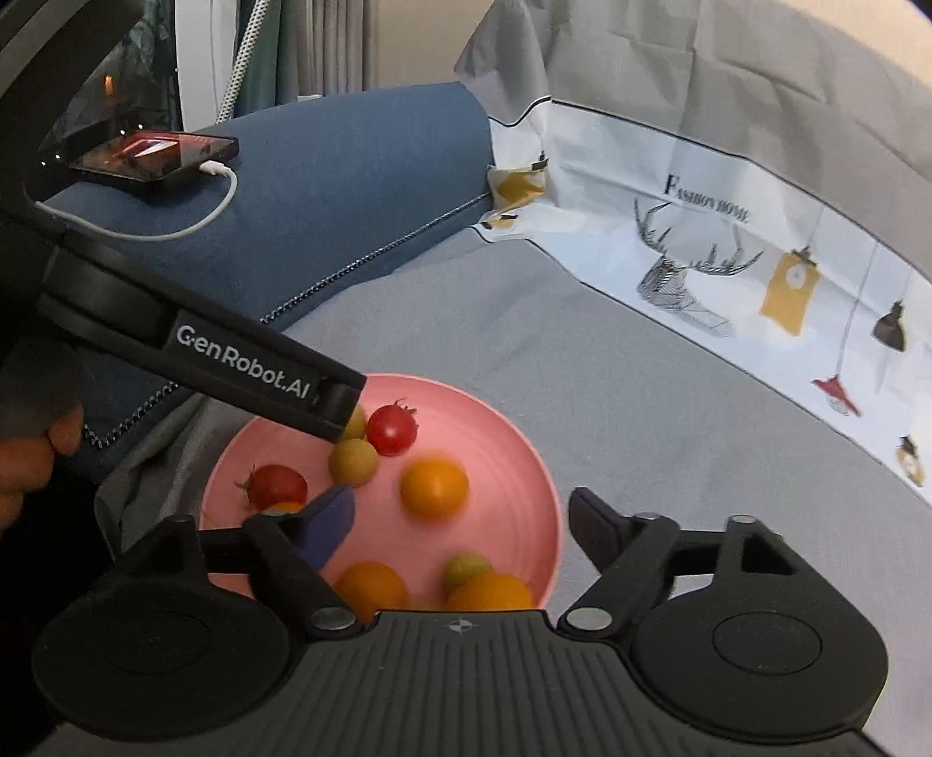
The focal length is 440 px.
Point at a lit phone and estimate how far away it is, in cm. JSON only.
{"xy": [155, 158], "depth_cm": 20.6}
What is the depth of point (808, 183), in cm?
36.4
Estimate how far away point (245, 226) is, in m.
0.249
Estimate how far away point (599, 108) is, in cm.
45.7
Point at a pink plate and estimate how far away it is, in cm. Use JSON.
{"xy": [525, 460], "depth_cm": 25.5}
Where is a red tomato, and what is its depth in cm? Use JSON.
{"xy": [392, 430], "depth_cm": 26.0}
